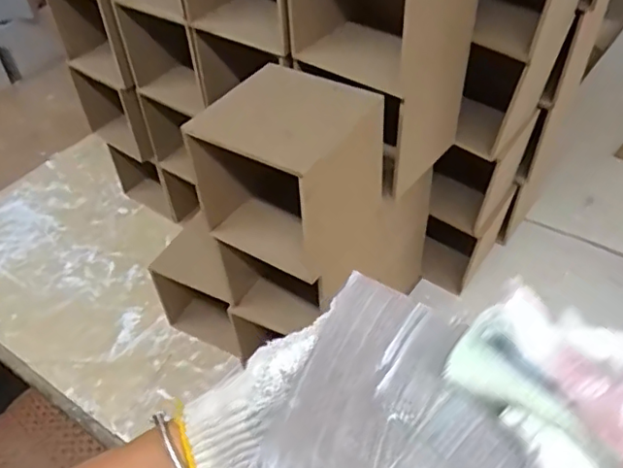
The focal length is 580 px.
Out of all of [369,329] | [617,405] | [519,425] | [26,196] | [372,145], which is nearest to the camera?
[617,405]

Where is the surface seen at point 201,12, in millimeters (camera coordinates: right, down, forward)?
(-109, -219, 576)

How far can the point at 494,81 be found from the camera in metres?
0.554

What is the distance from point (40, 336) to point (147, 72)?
1.157 ft

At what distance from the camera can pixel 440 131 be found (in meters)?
0.539

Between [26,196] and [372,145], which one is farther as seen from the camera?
[26,196]

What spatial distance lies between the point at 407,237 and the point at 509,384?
0.375 m

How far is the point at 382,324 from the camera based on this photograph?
0.289 metres

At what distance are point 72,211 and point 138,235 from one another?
0.355 feet

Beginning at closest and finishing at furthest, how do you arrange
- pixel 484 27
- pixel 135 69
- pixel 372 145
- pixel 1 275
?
pixel 372 145 < pixel 484 27 < pixel 135 69 < pixel 1 275

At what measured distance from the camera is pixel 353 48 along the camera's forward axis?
1.564 ft

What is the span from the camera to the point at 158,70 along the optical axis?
69.9 cm

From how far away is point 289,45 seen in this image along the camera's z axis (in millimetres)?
489

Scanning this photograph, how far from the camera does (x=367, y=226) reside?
1.692ft

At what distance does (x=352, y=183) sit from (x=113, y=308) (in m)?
0.426

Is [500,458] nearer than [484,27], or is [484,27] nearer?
[500,458]

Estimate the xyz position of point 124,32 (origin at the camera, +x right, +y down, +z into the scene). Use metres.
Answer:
(-0.203, -0.219, 0.635)

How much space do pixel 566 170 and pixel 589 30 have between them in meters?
0.238

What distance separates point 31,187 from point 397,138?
65.6 centimetres

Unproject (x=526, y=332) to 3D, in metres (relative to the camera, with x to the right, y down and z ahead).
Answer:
(0.090, 0.041, 0.244)

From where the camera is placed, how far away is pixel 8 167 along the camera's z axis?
40.64 inches

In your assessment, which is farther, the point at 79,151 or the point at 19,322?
the point at 79,151

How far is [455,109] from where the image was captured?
545 millimetres
